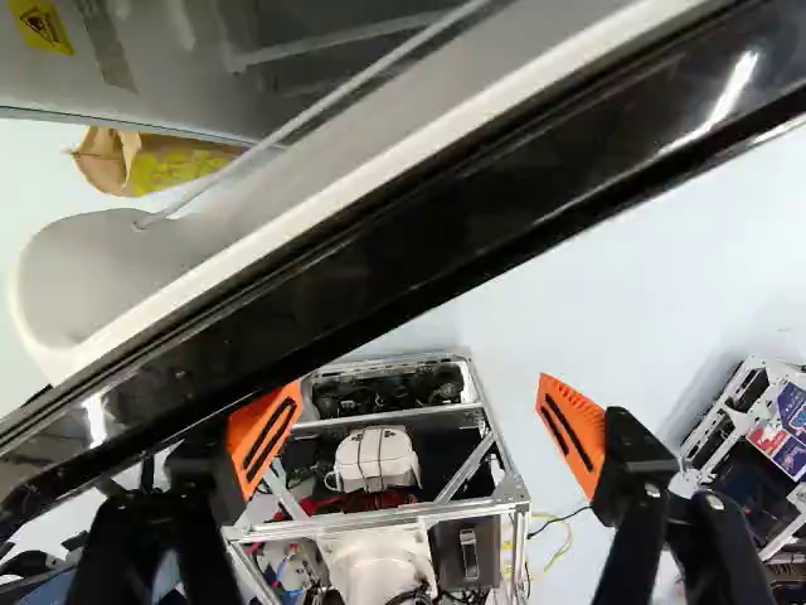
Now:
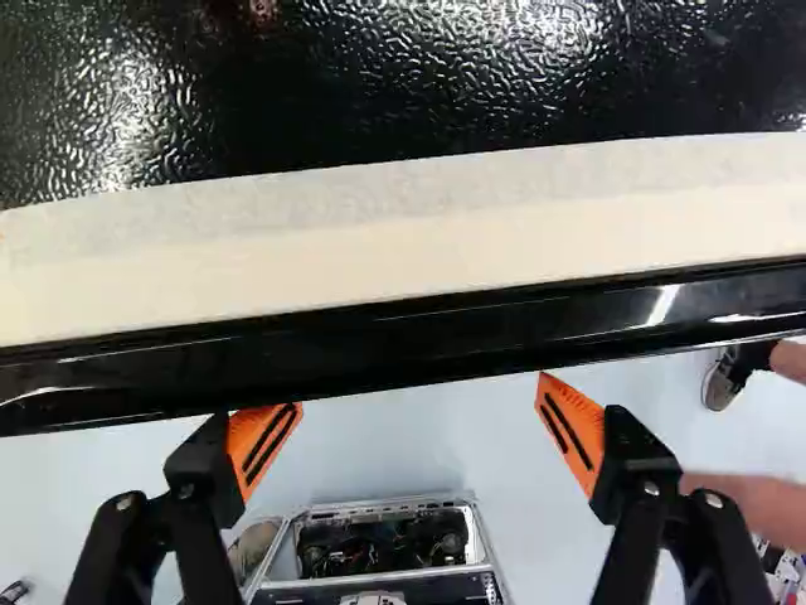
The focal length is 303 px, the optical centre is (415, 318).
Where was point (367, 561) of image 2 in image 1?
[373, 406]
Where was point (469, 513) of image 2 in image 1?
[464, 366]
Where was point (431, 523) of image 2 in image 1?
[430, 376]
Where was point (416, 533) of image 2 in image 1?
[416, 384]
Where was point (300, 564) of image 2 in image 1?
[316, 409]
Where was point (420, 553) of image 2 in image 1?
[419, 398]
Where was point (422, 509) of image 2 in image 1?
[421, 365]
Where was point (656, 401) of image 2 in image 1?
[666, 256]
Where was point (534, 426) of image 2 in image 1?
[533, 286]
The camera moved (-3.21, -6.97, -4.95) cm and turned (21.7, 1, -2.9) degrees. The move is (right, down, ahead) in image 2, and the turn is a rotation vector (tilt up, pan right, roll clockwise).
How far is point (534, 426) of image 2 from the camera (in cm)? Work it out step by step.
Match in image 1: (533, 286)
Lens distortion: small
With the camera's turn undone = (533, 286) rotated by (-21.7, -1, 2.9) degrees = (530, 409)
Parallax in y = 409 − 426 = -17 px
Pixels from centre = 409 − 318 = 91 px
Depth = (focal length × move down − pixels from centre × move ahead) / parallax = (303 × (-6.97) − 91 × (-4.95)) / (-17) = (-2111.91 − (-450.45)) / (-17) = -1661.46 / (-17) = 97.7 cm
